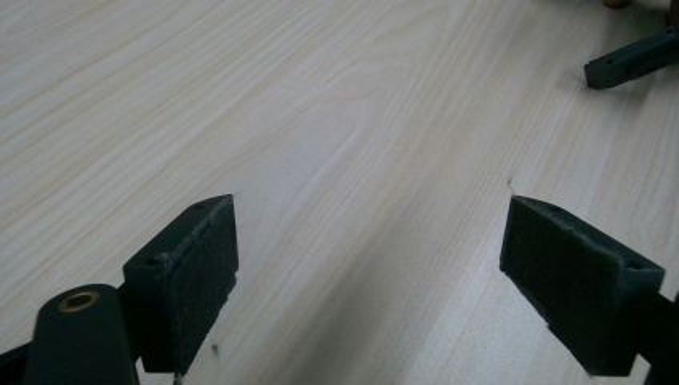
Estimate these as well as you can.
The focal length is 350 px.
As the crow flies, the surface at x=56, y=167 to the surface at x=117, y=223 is 44 mm.
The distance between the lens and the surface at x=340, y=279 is 151 mm.
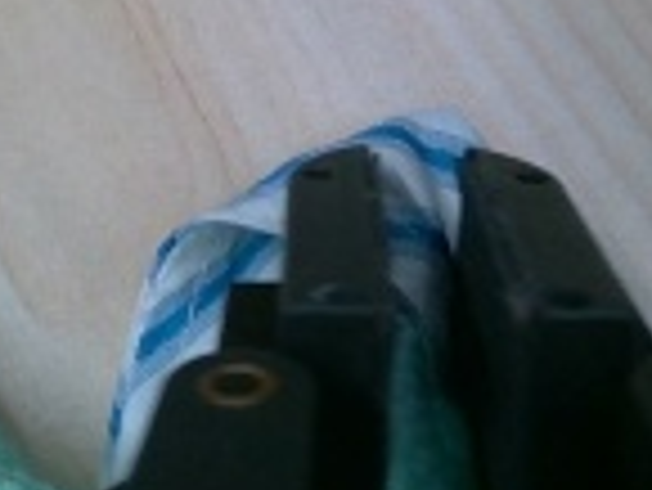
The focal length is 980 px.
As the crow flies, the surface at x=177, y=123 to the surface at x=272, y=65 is 14 mm.
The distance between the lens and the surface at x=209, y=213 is 111 mm.
